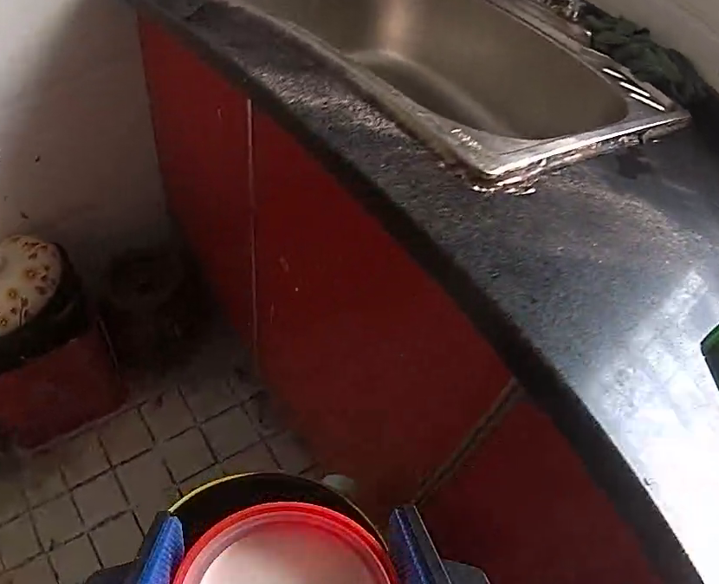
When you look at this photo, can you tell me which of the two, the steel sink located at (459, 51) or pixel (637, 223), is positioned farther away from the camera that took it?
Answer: The steel sink located at (459, 51)
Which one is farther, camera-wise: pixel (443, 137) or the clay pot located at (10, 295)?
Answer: The clay pot located at (10, 295)
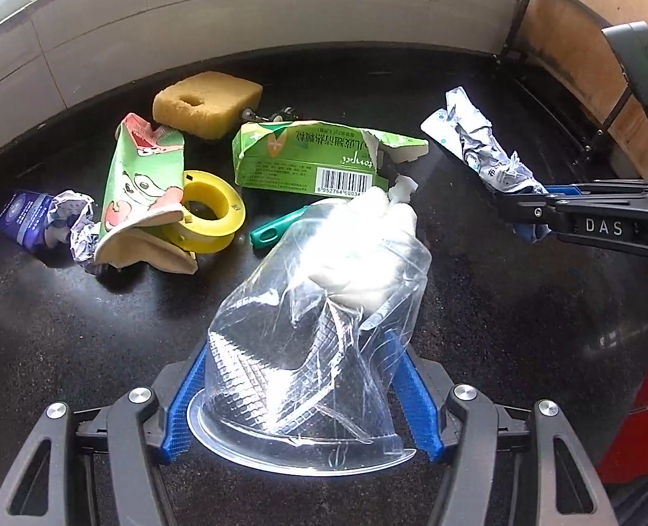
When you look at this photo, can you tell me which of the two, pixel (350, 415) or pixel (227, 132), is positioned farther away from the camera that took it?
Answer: Pixel (227, 132)
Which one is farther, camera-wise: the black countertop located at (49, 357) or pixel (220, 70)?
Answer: Pixel (220, 70)
